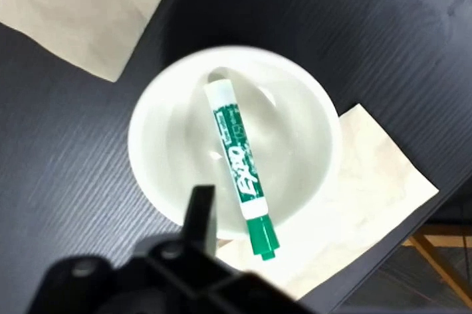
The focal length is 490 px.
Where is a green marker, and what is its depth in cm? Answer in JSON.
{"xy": [236, 153], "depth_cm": 31.5}
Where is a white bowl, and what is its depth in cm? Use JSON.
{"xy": [304, 174], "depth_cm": 33.8}
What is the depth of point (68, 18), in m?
0.315
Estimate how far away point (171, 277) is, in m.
0.105
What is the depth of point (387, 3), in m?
0.316
